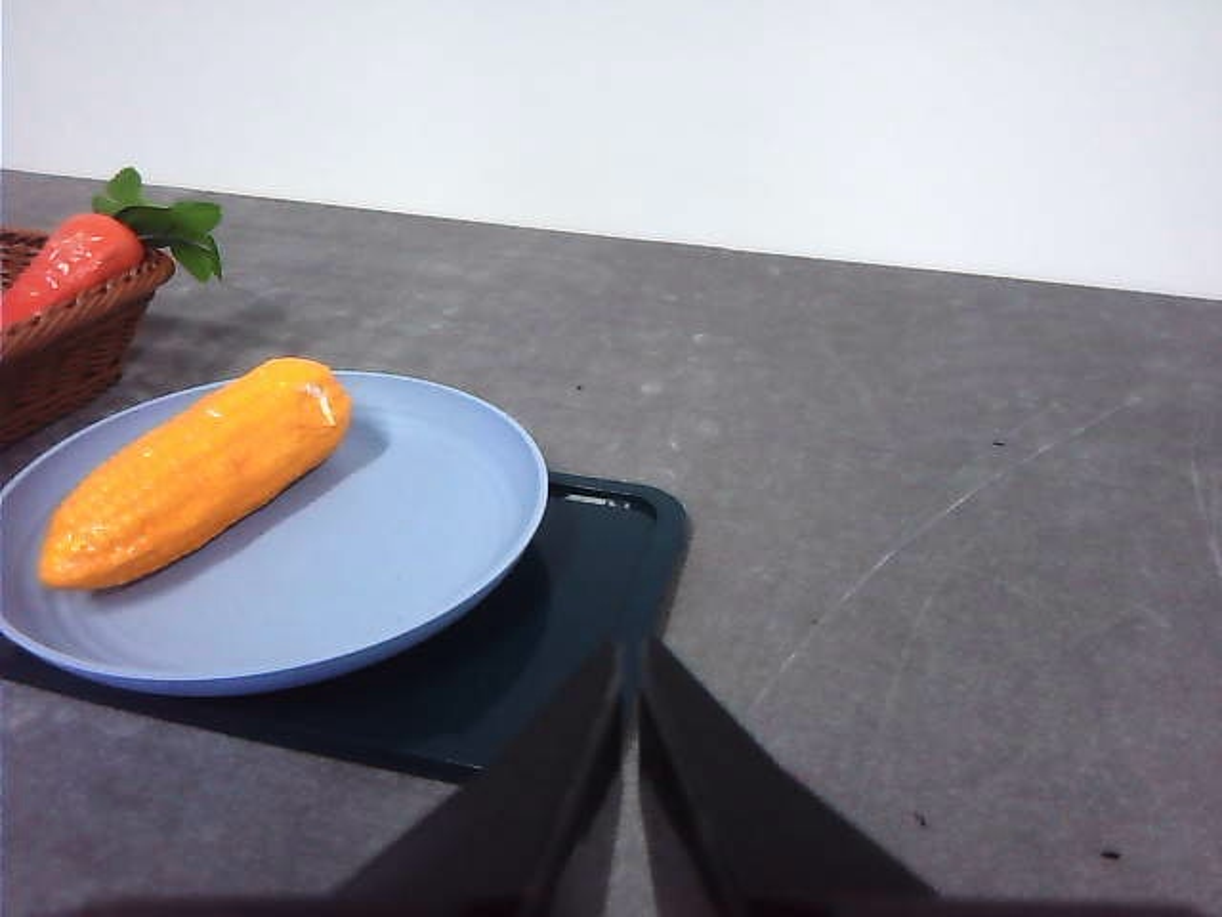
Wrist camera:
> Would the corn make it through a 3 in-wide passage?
Yes
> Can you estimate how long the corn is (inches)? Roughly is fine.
5
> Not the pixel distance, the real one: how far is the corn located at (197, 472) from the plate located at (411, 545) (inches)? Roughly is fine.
3
